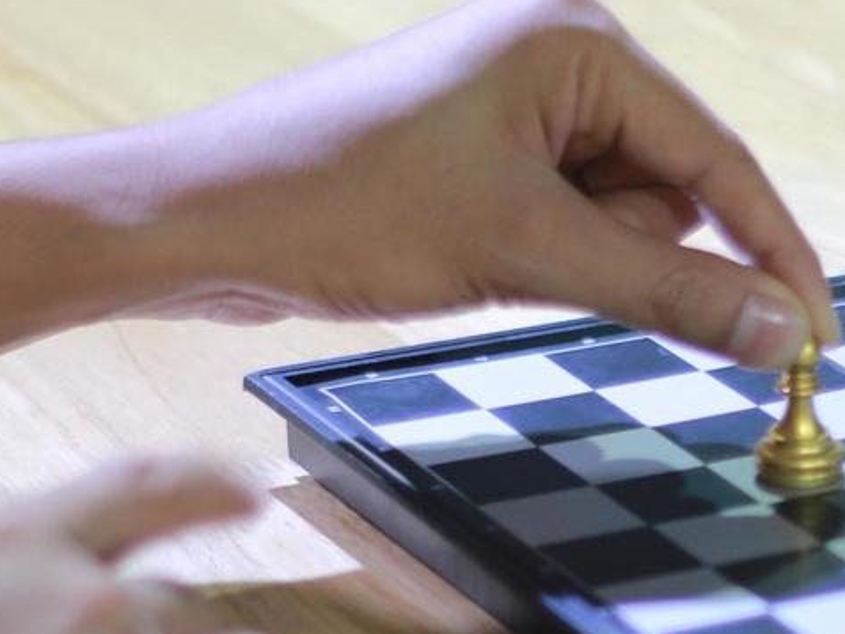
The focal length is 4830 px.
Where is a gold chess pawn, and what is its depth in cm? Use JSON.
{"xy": [801, 434], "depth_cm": 115.2}
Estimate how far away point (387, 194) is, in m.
1.188
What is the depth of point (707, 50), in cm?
155.8
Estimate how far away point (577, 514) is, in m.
1.135
